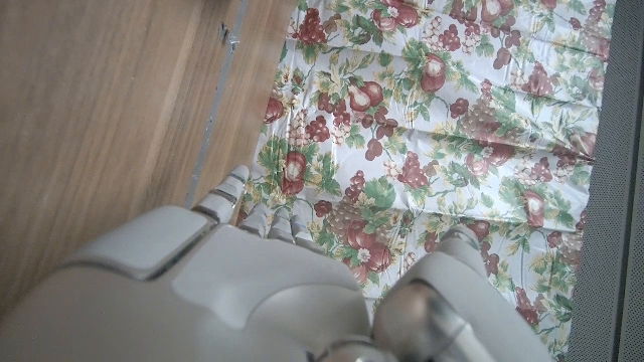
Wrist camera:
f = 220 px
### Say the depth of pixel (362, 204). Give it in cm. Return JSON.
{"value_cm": 53.2}

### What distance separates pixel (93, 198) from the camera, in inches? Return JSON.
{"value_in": 5.3}

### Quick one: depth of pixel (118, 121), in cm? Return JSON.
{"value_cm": 13.9}

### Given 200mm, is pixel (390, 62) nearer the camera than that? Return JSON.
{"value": false}

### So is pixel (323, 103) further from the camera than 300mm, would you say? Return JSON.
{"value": true}

